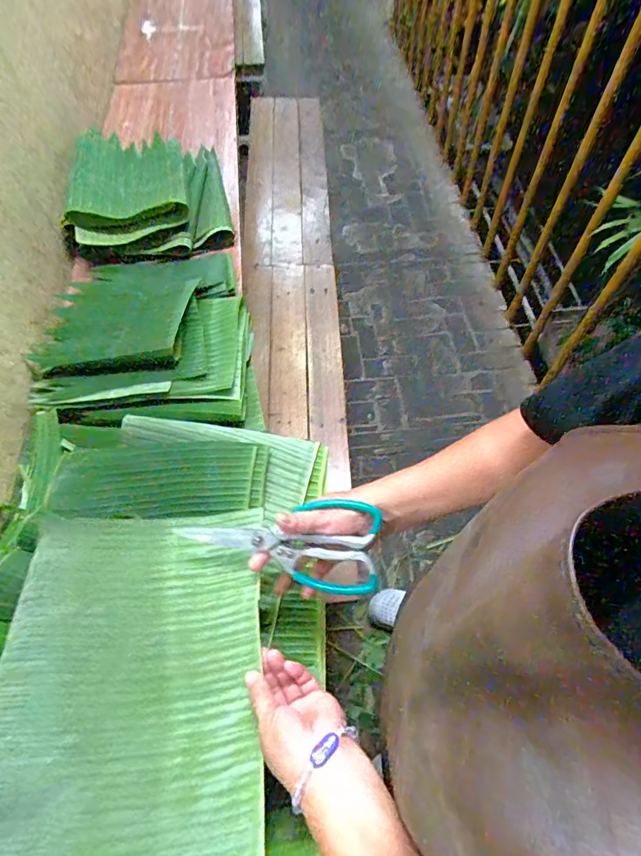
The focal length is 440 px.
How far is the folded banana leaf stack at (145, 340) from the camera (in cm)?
70.0
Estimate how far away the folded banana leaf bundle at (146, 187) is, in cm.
85.2
